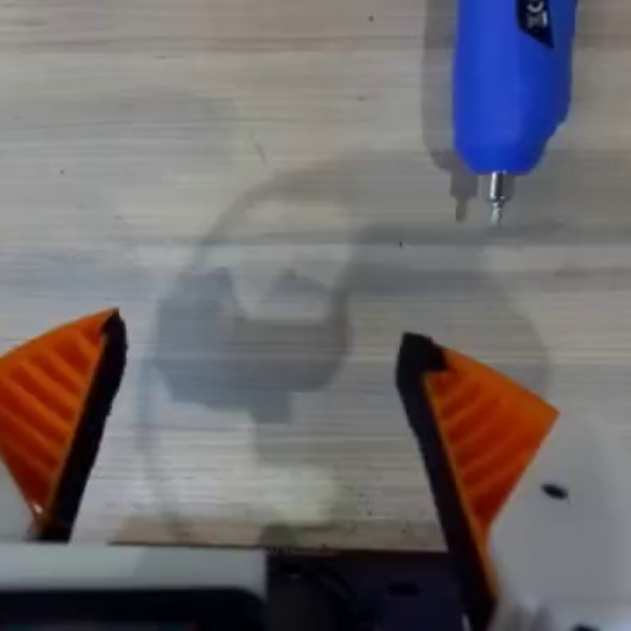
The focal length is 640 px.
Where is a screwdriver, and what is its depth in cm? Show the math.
Location: (509, 79)
Opposite edges: (453, 111), (568, 111)
Size in pixels = 568 - 453 = 115 px
True size ≈ 4.5 cm
Distance from the camera = focal length · true size / size in pixels = 640 · 4.5 / 115 = 25.0 cm
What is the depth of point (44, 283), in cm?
31.5
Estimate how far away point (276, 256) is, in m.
0.307
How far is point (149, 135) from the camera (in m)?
0.303
